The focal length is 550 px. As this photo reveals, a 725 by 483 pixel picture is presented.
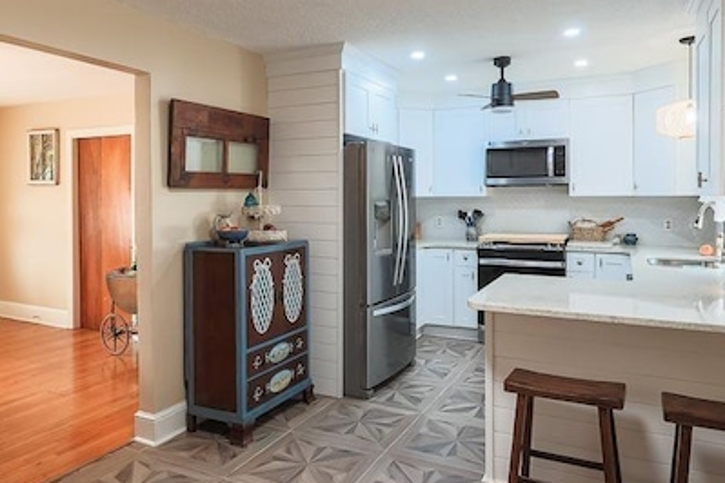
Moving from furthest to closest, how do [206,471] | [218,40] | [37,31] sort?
[218,40], [206,471], [37,31]

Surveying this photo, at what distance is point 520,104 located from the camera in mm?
5354

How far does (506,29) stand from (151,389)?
3.07m

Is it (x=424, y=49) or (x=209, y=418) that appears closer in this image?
(x=209, y=418)

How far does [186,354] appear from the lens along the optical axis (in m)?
3.37

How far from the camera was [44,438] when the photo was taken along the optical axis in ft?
10.6

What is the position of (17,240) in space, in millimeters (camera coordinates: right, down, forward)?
(-3937, -14, 6084)

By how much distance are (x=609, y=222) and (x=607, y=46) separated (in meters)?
2.03

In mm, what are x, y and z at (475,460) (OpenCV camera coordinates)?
(594, 1162, 3051)

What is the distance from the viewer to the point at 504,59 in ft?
13.5

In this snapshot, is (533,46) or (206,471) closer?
(206,471)

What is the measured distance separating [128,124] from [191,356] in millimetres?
3075

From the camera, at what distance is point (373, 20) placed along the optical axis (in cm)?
326

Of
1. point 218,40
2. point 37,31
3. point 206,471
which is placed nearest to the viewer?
point 37,31

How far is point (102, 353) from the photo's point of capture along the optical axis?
197 inches

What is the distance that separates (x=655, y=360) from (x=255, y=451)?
2074 millimetres

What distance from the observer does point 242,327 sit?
3.17 metres

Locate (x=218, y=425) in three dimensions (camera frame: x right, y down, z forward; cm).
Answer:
(-90, 114, 345)

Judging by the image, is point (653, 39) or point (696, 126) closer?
point (696, 126)

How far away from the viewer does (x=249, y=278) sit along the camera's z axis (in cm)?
321

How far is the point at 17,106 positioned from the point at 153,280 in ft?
13.9

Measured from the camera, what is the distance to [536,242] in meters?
5.25

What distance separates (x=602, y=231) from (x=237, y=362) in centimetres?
384
